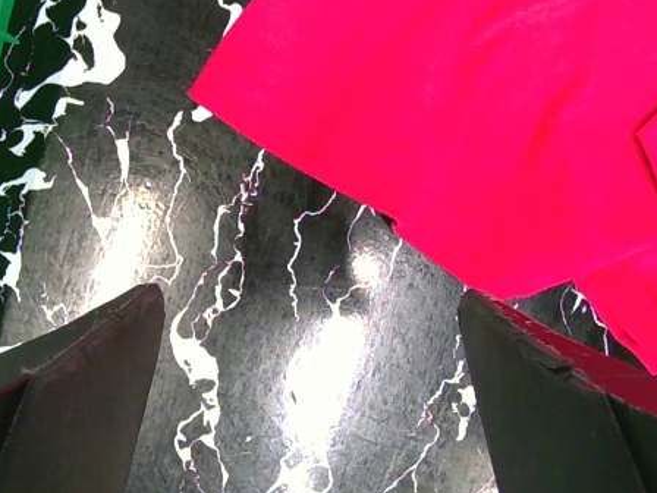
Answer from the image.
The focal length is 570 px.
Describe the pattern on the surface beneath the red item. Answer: The dark surface has irregular white veins running across it, like marble.
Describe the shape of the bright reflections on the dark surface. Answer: Blurry, elongated patches
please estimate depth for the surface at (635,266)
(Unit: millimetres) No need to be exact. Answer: 253 mm.
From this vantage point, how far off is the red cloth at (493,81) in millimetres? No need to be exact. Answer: 251 mm.
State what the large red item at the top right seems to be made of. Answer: Fabric
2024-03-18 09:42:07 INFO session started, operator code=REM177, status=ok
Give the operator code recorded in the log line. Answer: REM177
